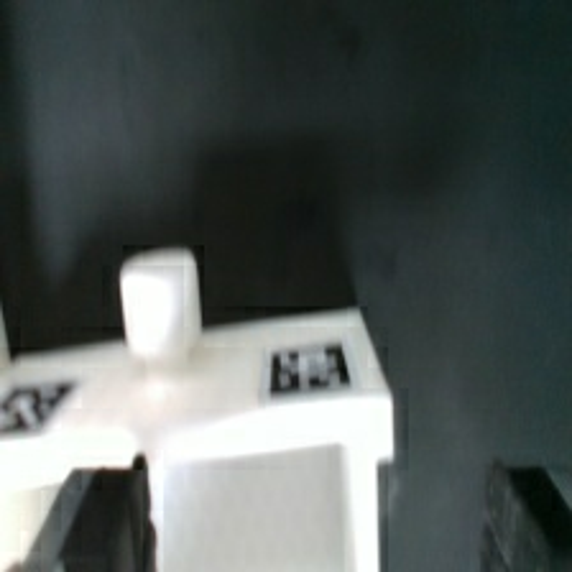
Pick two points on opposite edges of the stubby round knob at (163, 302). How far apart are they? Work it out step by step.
Actual span ≈ 1.9 cm
Edges: (124, 307), (200, 299)
Apparent span = sqrt((200 - 124)^2 + (307 - 299)^2) = 76 px
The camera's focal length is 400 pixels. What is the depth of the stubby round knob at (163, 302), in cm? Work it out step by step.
Depth = focal length * actual span / apparent span = 400 * 1.9 / 76 = 10.0 cm
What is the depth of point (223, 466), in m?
0.140
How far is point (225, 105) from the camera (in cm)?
12.2
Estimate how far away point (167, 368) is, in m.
0.107
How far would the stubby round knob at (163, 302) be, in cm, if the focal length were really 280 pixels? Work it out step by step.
Depth = focal length * actual span / apparent span = 280 * 1.9 / 76 = 7.0 cm
